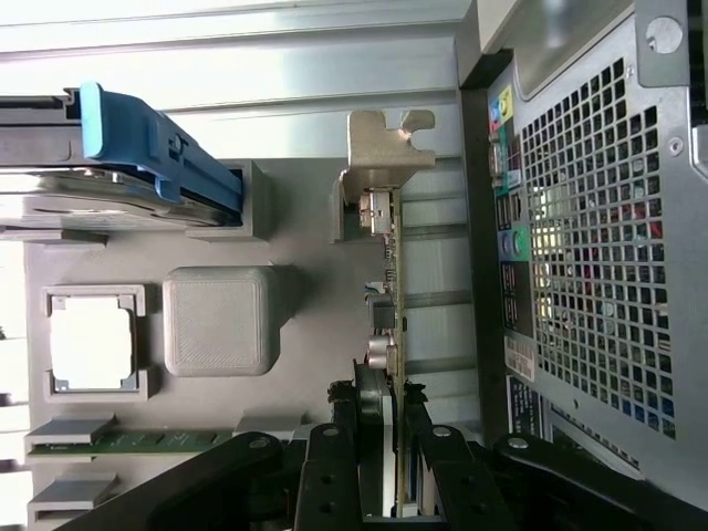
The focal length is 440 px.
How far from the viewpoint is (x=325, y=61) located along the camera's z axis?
0.836 feet

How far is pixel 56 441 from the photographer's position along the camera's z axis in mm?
227

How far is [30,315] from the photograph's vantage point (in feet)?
0.819

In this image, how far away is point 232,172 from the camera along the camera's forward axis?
0.212 meters

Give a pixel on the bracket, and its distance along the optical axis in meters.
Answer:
(383, 149), 0.121 meters

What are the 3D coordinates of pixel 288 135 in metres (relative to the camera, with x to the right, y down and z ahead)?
(-0.038, -0.080, 0.256)

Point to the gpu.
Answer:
[389,299]

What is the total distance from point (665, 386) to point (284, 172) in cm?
20.3

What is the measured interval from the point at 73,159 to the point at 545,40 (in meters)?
0.190

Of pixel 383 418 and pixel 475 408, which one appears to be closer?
pixel 383 418

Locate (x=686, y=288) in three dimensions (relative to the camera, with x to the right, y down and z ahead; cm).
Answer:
(8.5, 0.4, 11.0)

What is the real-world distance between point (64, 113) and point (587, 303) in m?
0.171

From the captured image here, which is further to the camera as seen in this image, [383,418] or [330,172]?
[330,172]

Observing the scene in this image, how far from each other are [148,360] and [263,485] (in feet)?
0.603

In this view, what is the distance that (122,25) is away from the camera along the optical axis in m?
0.254

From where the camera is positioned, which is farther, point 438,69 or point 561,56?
point 438,69

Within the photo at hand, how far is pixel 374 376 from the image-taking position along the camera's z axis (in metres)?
0.147

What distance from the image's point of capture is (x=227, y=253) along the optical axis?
25.1 centimetres

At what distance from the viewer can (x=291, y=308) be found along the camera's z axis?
251 millimetres
